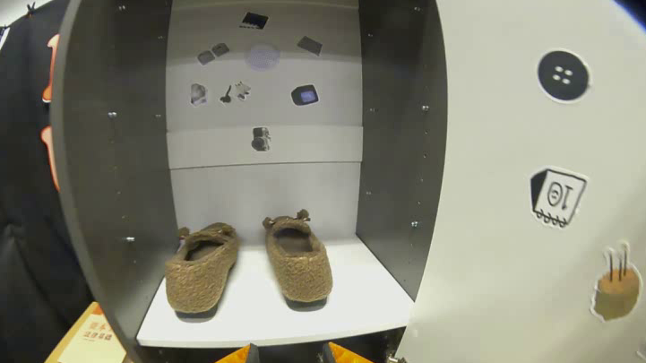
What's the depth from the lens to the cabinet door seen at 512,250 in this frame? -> 18 centimetres.
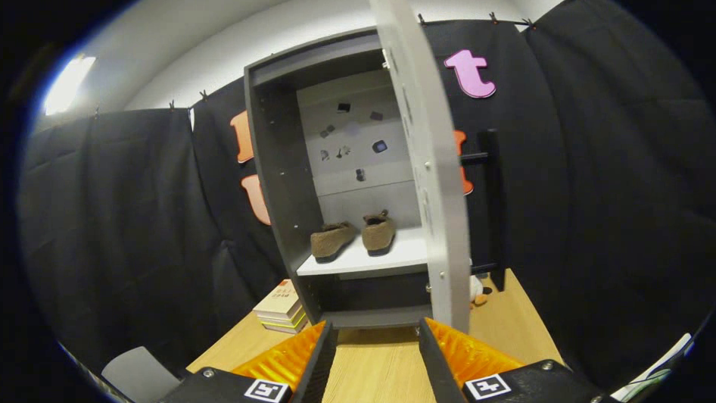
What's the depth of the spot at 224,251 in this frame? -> 117 centimetres.
